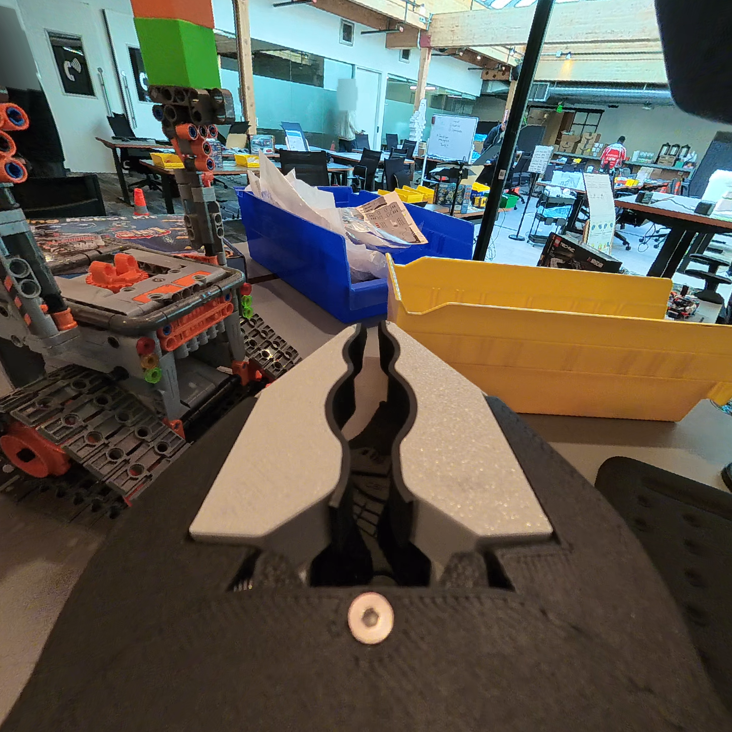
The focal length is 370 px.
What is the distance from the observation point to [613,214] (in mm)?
1879

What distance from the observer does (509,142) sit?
4.191 ft

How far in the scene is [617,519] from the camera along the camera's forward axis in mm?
65

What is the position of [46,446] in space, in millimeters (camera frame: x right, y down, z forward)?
(-173, 43, 202)

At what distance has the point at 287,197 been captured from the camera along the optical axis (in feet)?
1.45

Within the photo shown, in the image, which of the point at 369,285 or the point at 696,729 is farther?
the point at 369,285

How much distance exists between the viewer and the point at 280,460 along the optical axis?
0.08m

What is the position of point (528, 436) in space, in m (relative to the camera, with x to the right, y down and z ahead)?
(0.037, 0.016, 0.082)

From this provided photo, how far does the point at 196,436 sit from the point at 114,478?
56mm

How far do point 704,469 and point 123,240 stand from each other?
59.4 centimetres

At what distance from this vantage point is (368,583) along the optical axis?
16.3 centimetres

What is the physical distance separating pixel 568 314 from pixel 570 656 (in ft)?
0.81

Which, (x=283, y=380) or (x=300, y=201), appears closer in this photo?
(x=283, y=380)

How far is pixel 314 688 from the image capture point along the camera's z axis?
43 millimetres

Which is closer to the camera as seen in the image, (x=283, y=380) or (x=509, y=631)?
(x=509, y=631)

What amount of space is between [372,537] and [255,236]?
483 millimetres

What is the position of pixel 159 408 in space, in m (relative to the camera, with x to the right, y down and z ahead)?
(-0.109, 0.022, 0.195)

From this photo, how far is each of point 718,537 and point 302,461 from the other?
0.26m

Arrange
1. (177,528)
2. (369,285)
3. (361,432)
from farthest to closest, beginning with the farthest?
(369,285) → (361,432) → (177,528)

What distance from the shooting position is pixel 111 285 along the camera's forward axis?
0.641ft

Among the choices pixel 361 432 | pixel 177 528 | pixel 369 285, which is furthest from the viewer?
pixel 369 285

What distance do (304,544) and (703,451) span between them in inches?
14.67

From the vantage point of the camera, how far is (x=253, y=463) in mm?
77
